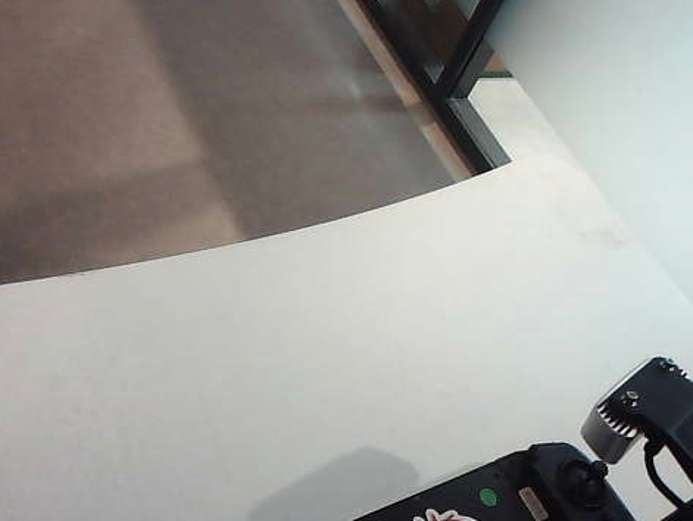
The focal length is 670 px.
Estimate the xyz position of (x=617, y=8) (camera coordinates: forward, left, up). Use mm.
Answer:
(1302, -525, 488)

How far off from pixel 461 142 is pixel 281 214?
610 mm

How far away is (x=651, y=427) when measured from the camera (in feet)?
1.008

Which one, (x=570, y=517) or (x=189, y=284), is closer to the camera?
(x=570, y=517)

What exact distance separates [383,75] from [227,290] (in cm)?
156.6

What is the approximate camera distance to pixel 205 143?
59.38 inches

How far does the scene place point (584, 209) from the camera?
1.997 ft

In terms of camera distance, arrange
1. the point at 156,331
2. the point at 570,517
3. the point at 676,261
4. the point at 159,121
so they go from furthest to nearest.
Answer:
the point at 159,121 → the point at 676,261 → the point at 156,331 → the point at 570,517

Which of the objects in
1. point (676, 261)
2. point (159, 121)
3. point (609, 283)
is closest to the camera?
point (609, 283)

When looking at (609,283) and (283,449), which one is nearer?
(283,449)

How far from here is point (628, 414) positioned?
0.309 metres

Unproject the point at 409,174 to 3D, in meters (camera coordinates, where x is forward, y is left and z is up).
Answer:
(1.684, -0.159, 0.216)

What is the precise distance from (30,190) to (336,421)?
1.079m

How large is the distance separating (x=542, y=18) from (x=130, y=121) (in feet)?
3.014

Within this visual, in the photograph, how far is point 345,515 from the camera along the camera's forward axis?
36.2 cm

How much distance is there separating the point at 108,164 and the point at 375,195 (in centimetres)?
58.6

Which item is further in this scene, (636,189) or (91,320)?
(636,189)

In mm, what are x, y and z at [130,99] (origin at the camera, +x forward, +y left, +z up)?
(1507, 466, 347)

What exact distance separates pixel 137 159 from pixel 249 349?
1103mm

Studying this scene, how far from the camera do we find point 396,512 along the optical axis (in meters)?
0.338

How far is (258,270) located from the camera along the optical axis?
443mm

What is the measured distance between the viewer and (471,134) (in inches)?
70.31

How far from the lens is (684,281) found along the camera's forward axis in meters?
1.238
